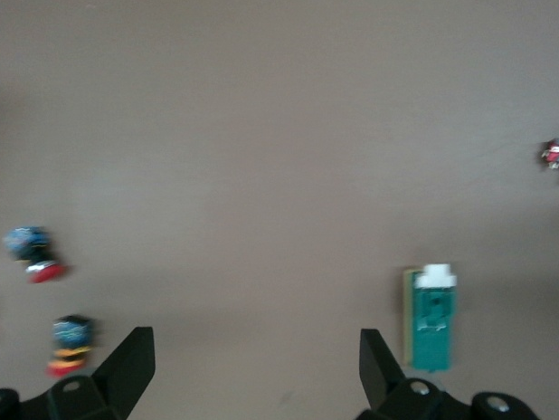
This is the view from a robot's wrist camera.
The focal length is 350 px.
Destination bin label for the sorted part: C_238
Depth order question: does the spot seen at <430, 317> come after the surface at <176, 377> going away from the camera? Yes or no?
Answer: No
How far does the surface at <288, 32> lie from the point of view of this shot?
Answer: Maybe 46.5 centimetres.
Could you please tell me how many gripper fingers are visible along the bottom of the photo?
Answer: There are two gripper fingers visible.
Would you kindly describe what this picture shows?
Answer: A gripper's two black fingers reach in from the bottom over a plain greyish surface with a teal block-like item with a white end and a few small, blurry red and blue items.
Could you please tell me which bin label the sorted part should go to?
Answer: The sorted part should go to bin C_238.
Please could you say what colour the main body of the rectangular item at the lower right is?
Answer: Its main body is teal.
